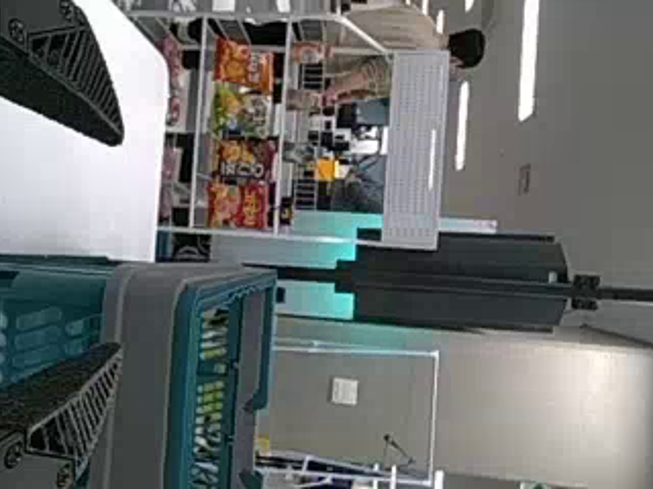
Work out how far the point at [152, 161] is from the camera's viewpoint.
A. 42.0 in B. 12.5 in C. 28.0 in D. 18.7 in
C
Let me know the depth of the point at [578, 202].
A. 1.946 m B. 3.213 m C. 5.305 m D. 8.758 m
B
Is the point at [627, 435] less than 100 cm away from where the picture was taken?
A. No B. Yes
A
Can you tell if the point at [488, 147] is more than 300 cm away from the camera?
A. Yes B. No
A
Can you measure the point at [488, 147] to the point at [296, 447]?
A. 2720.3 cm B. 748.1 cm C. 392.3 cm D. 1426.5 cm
C
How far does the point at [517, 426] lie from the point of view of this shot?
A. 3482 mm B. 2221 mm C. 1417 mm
B
